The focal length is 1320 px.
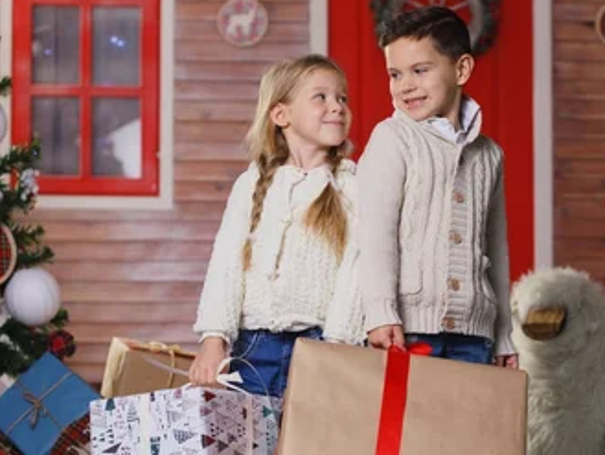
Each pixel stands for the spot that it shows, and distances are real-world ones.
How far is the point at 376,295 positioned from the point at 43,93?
353 centimetres

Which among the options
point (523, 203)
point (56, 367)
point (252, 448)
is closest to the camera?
point (252, 448)

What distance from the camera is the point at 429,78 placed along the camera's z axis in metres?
2.41

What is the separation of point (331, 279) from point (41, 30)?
3355mm

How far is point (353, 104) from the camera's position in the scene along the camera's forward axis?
5.49m

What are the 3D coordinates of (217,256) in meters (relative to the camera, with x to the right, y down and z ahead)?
(-0.17, 0.06, 2.60)

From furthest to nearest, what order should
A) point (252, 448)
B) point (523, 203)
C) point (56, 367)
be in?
1. point (523, 203)
2. point (56, 367)
3. point (252, 448)

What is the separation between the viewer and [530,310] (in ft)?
11.1

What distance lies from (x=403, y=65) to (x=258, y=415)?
694 mm

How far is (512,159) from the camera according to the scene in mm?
5558

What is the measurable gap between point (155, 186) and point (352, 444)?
11.9 feet

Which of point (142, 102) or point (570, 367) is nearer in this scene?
point (570, 367)

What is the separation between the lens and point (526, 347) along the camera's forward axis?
3405 millimetres

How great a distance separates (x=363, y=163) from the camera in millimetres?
2456

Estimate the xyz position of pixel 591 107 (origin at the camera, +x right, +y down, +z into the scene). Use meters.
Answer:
(1.23, -0.51, 5.57)

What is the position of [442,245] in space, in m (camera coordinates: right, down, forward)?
(0.25, 0.03, 2.38)

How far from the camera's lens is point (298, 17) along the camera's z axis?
18.2 ft

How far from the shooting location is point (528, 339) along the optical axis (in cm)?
340

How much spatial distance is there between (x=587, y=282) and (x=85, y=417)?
1371mm

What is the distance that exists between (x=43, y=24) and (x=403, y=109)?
3.43m

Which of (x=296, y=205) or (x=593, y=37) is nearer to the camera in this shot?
(x=296, y=205)

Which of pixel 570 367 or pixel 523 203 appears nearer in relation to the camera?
pixel 570 367

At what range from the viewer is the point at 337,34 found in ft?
18.2
